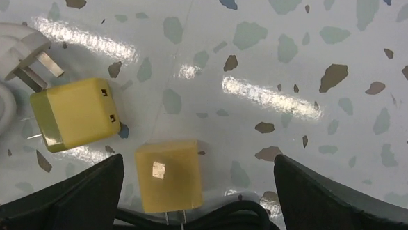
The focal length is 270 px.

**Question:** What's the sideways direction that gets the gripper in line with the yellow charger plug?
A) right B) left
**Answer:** B

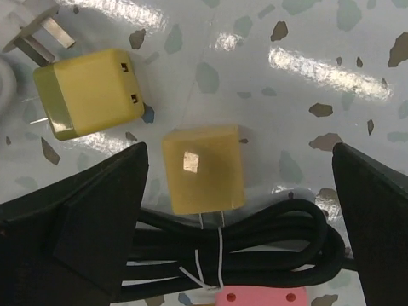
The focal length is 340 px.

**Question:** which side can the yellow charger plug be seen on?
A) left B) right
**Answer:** A

